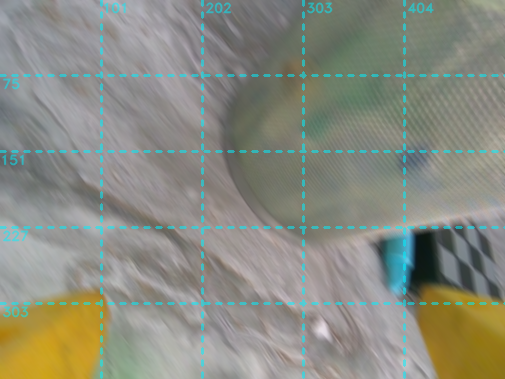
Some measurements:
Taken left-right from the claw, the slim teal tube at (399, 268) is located 16.6 centimeters to the right.
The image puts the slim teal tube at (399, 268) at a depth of 36.6 centimeters.
